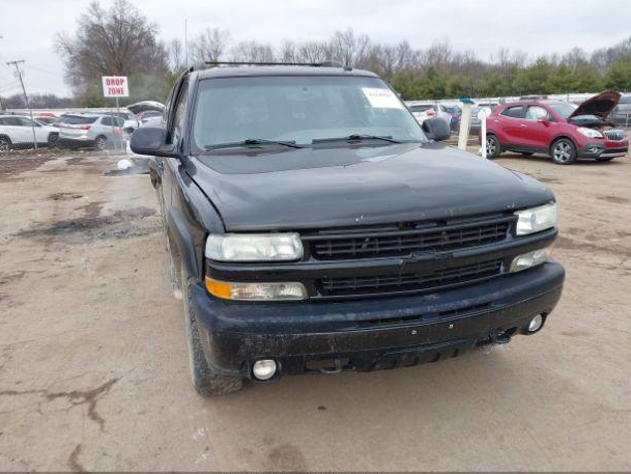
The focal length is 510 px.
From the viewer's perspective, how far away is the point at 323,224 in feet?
7.15

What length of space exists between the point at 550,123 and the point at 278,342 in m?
12.8

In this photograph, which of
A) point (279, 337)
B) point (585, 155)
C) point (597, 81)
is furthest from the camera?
point (597, 81)

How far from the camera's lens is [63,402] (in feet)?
9.46

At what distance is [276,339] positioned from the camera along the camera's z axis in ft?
7.16

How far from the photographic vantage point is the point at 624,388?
9.76 feet

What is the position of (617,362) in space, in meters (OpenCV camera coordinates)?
(1.92, 0.80, 3.26)

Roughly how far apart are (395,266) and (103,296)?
3.15 m

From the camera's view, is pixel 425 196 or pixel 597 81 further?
pixel 597 81

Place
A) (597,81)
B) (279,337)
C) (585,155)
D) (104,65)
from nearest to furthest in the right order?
1. (279,337)
2. (585,155)
3. (597,81)
4. (104,65)

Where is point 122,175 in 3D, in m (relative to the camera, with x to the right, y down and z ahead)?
(-4.70, -1.49, 12.44)

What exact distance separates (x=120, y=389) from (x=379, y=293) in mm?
1716

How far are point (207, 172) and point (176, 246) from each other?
568mm

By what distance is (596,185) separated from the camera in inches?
380

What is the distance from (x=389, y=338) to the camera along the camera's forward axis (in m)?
2.25

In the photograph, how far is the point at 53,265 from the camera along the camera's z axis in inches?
210

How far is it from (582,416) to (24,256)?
5514 mm

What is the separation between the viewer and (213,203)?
91.3 inches

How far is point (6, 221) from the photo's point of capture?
7.42 m

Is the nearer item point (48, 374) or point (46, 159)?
point (48, 374)

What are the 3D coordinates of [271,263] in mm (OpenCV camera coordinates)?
(-188, 116, 2204)

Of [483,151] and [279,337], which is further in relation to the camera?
[483,151]

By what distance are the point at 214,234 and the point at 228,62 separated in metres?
2.67
